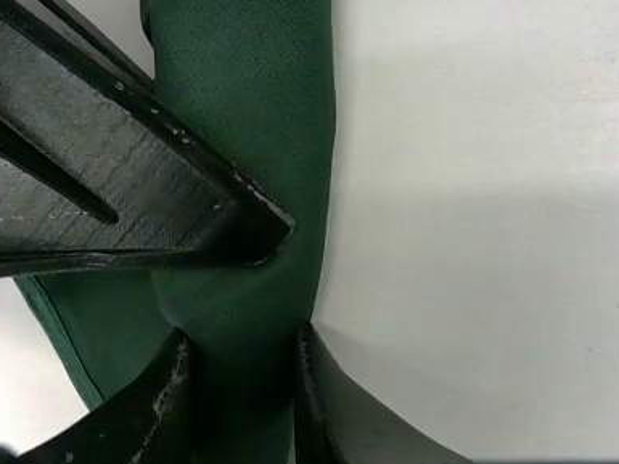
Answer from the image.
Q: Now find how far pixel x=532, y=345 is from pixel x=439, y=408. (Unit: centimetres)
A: 2.5 centimetres
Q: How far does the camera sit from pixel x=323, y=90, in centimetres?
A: 14.1 centimetres
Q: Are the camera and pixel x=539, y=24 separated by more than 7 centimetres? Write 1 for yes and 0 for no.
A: 1
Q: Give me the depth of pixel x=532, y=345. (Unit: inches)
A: 5.1 inches
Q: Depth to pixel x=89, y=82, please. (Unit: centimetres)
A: 10.8 centimetres
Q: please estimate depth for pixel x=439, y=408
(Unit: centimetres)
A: 13.9 centimetres
